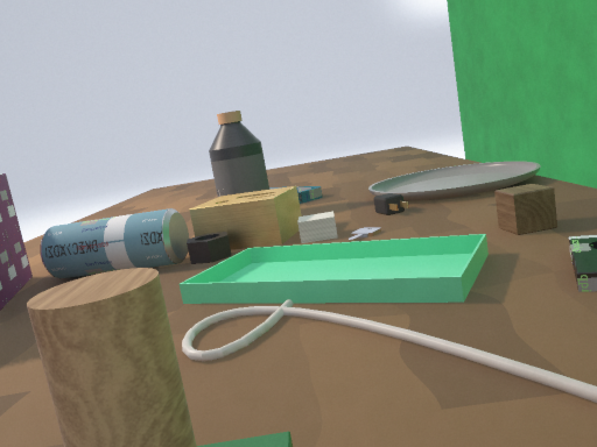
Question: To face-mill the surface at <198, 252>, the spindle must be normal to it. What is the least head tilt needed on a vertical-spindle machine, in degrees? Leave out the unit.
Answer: 90

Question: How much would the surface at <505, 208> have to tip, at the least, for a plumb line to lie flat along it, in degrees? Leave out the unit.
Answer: 0

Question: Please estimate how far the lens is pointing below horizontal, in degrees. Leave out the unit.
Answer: 10

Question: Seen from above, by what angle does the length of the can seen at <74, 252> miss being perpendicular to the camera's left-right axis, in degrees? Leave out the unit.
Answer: 78

